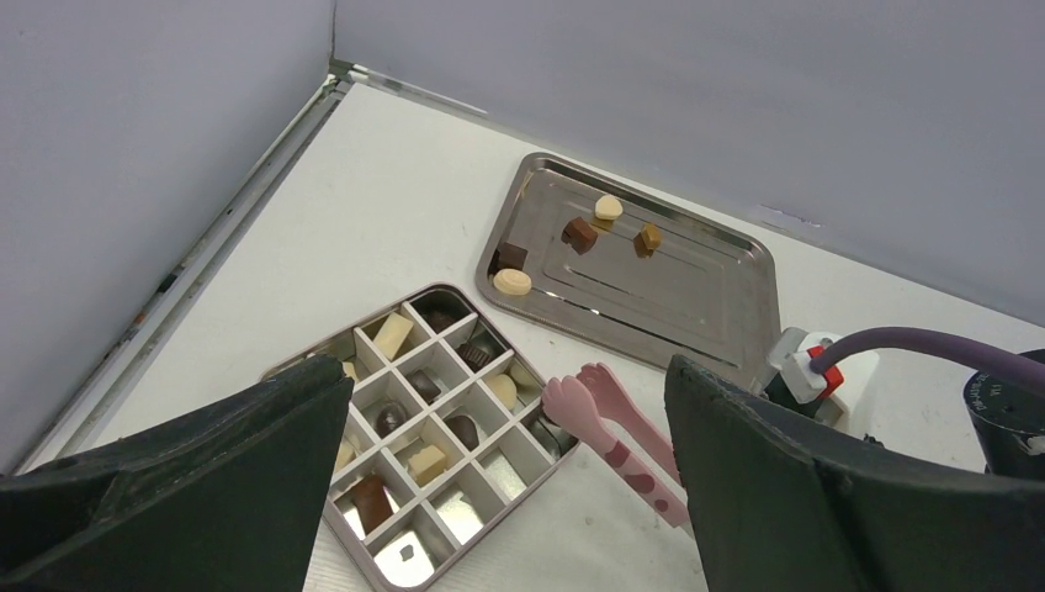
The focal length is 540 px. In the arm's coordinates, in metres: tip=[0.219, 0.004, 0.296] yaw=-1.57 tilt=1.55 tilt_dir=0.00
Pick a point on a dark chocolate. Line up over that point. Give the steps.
Dark chocolate: pixel (425, 387)
Where the gripper would land: (396, 569)
Error right in the image ≈ 0.001 m
Error up in the image ≈ 0.131 m
Image right, in the arm's axes = (cos(yaw), sin(yaw)) = (cos(-1.57), sin(-1.57)) = (0.001, -1.000)
Image up, in the arm's axes = (-sin(yaw), cos(yaw)) = (1.000, 0.001)
Move = error right * image right + error up * image up = 0.001 * (0.001, -1.000) + 0.131 * (1.000, 0.001) = (0.131, -0.001) m
Goal = tip + move = (0.219, 0.004) + (0.131, -0.001) = (0.350, 0.003) m
Length of the move = sqrt(0.131^2 + (-0.001)^2) = 0.131 m
Lined up before moving (within 0.02 m)? 0.131 >= 0.02, so no
